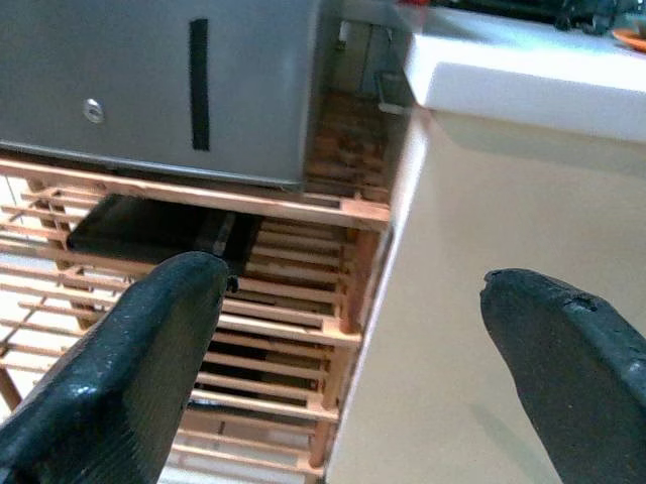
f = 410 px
- How far into the scene is the spot at pixel (404,234), counting from the camera?
- 36.9 centimetres
- I'm wondering how far the spot at pixel (485,237) is from the spot at pixel (132,331).
- 34.3 centimetres
- the camera and the spot at pixel (395,392) more than 20 centimetres apart?
- yes
- Of the two, the spot at pixel (132,331) and the spot at pixel (167,149), which is closest to the camera?
- the spot at pixel (132,331)
- Estimate depth: the spot at pixel (485,237).
- 35.9 centimetres
